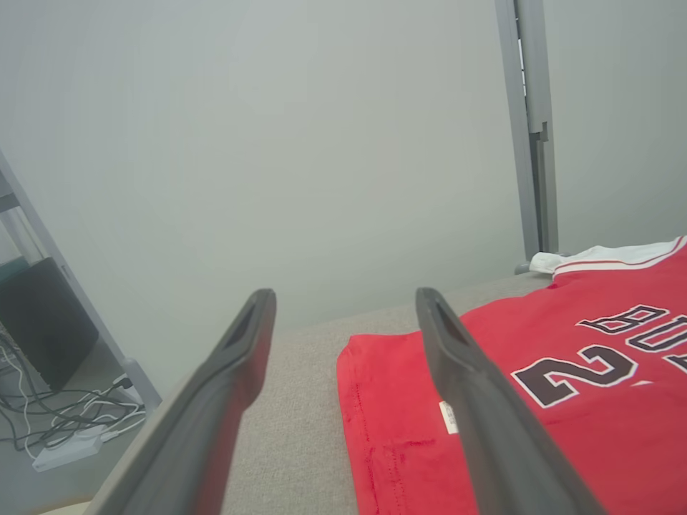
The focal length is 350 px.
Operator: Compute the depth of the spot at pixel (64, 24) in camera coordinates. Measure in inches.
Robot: 21.8 inches
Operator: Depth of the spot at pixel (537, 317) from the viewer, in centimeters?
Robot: 33.6 centimeters
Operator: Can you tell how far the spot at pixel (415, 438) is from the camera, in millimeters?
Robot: 257 millimeters
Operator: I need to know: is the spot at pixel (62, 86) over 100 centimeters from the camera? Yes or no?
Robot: no
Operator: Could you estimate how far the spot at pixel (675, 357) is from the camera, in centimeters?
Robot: 24.0 centimeters
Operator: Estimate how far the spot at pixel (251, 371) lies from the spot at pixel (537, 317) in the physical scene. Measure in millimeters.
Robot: 330 millimeters
